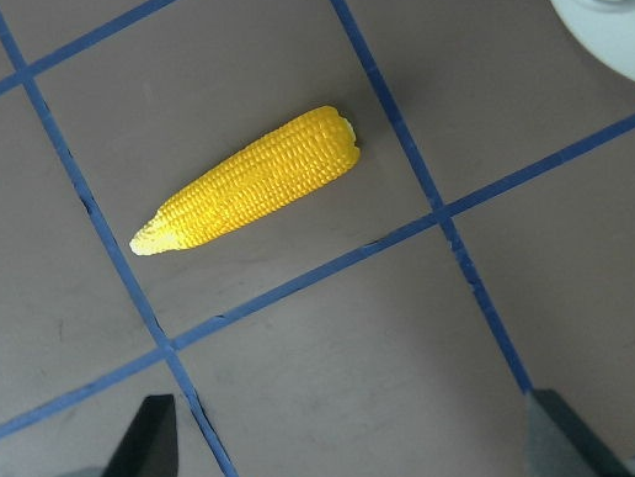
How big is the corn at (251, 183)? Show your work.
Actual size: about 18.7 cm
Opposite edges: (132, 250), (351, 128)
Size in pixels = sqrt((351 - 132)^2 + (250 - 128)^2) = 251 px
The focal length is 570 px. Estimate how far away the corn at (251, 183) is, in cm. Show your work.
Depth = focal length * actual size / size in pixels = 570 * 18.7 / 251 = 42.5 cm
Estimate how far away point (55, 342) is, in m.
0.457
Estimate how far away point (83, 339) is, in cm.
45.5
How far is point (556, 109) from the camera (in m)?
0.423
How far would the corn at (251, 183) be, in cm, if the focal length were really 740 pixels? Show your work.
Depth = focal length * actual size / size in pixels = 740 * 18.7 / 251 = 55.1 cm
